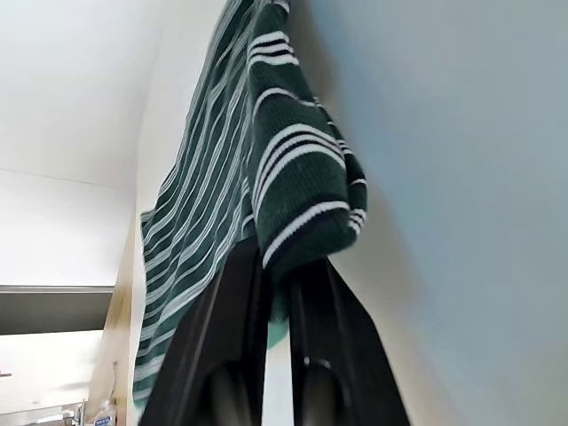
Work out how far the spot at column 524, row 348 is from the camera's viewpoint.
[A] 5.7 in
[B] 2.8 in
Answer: [B] 2.8 in
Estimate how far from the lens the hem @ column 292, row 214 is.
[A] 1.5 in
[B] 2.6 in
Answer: [B] 2.6 in
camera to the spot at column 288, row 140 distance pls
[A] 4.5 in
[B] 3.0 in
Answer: [B] 3.0 in
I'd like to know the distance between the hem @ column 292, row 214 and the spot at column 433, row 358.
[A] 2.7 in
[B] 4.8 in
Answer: [A] 2.7 in
